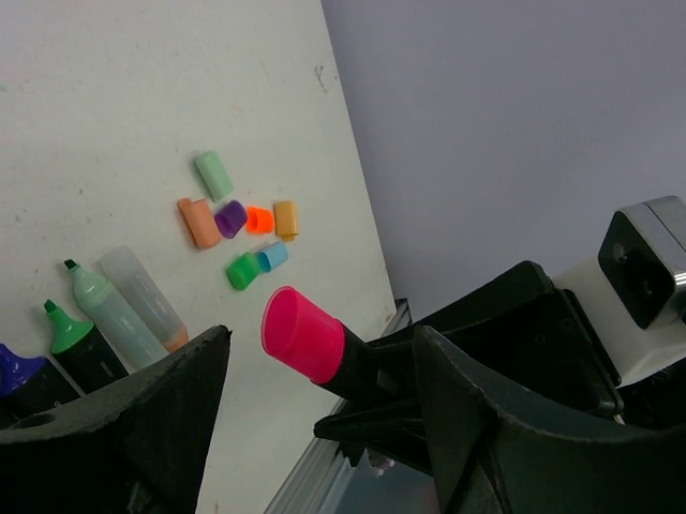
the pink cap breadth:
1 in
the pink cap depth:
6 in
